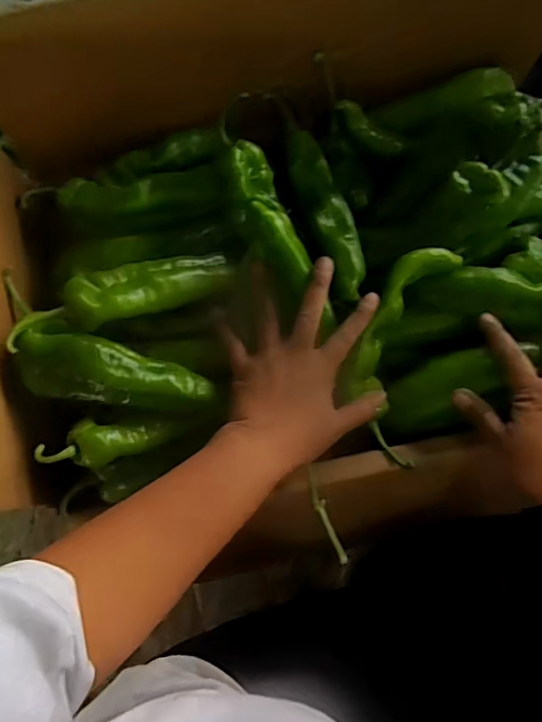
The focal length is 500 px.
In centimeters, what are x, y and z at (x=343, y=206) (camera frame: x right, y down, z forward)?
(6.6, -14.1, 45.7)

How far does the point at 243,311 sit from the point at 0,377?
200mm

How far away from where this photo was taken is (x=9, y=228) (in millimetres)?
453

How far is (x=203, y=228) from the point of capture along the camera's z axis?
1.506ft

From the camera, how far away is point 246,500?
0.361m

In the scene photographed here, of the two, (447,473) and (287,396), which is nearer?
(287,396)

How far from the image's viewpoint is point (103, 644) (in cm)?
30.3

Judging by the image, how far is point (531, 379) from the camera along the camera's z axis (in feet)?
1.276

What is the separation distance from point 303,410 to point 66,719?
0.239 m

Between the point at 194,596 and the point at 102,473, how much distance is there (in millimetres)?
426

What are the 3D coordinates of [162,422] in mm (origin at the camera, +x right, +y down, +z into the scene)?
(-93, 53, 428)

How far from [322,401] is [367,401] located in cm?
4.2

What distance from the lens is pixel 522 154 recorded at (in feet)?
1.490

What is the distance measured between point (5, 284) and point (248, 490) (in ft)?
0.895

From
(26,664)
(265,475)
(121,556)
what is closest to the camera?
(26,664)

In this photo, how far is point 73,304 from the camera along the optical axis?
386 mm

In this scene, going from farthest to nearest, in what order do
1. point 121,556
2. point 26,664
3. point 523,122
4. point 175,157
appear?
point 175,157 > point 523,122 > point 121,556 > point 26,664

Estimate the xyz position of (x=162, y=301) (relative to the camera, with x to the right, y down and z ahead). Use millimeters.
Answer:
(-87, -48, 404)

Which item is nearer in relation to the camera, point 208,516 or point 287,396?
point 208,516

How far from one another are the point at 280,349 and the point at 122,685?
293 millimetres

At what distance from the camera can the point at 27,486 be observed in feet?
1.332

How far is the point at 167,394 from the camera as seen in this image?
1.332 ft
